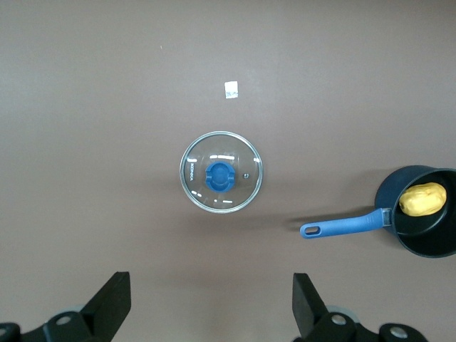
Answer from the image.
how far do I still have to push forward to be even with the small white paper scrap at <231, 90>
40.1 cm
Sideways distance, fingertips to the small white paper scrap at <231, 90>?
Right 1.2 cm
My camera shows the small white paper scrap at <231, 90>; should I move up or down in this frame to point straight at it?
Up
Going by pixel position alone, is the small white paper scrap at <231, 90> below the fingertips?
No
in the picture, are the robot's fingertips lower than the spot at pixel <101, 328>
No
